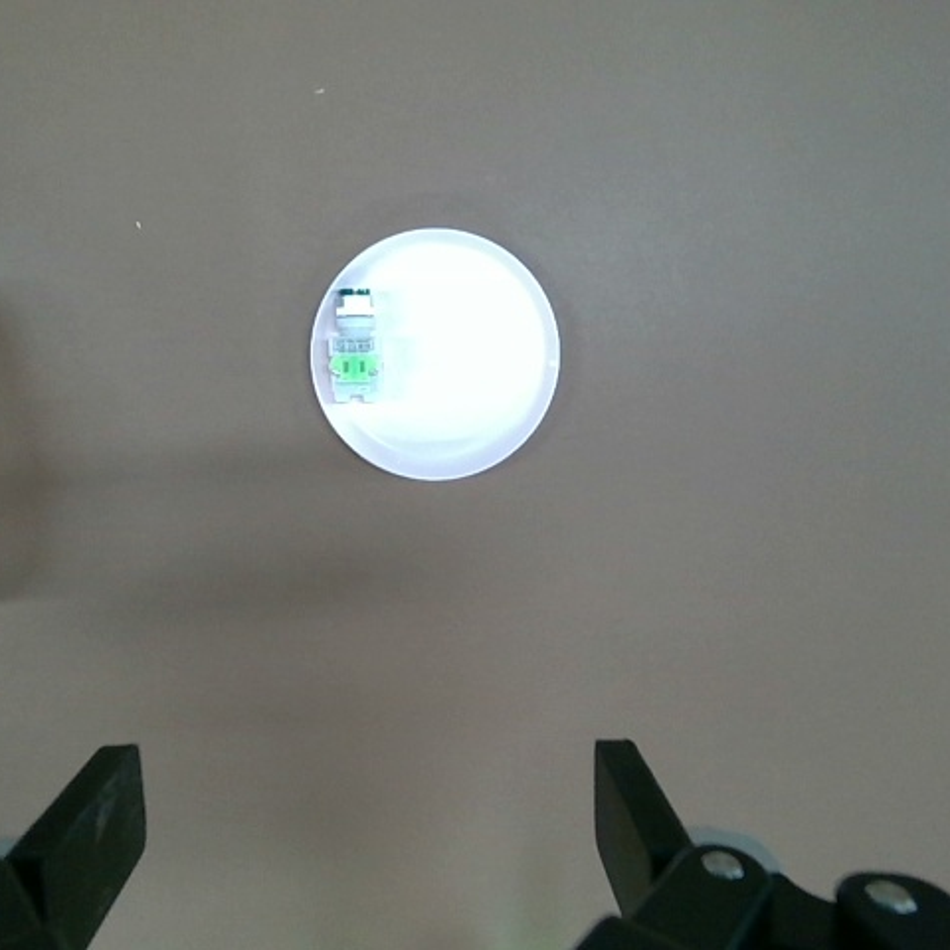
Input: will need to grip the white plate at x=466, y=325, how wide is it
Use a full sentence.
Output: To fit around the white plate at x=466, y=325, the fingers should spread 18.4 cm.
